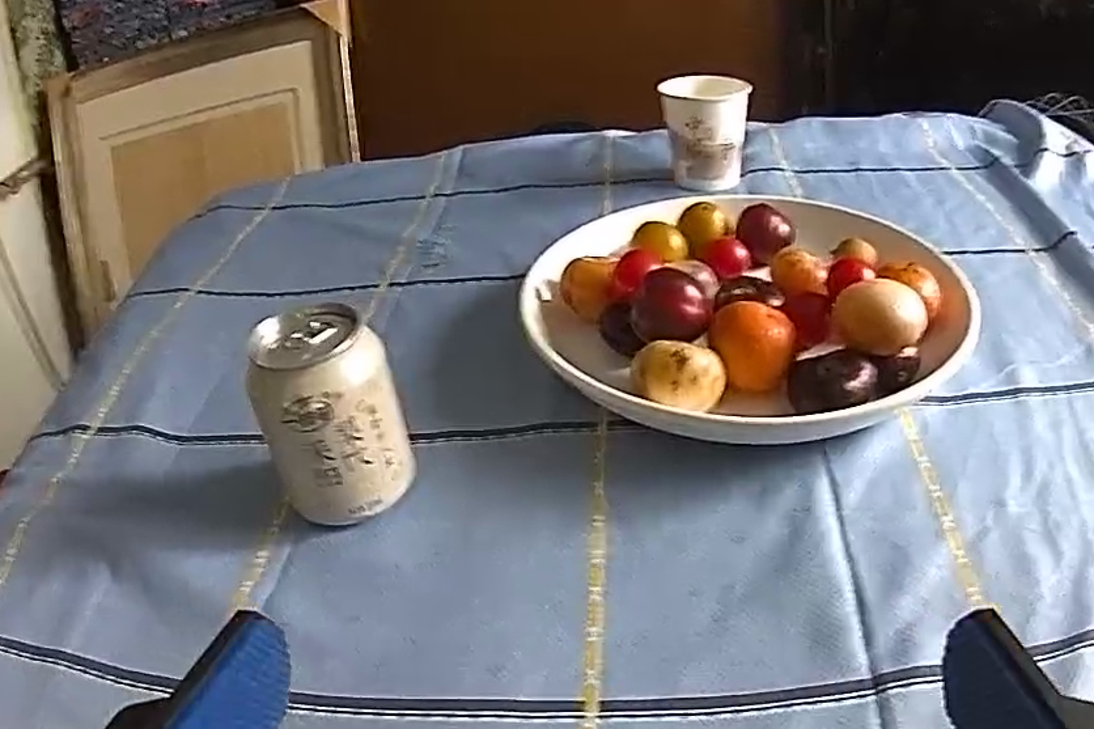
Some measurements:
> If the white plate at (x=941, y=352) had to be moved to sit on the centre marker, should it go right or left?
left
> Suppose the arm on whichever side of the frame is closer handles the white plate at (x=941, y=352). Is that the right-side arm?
yes
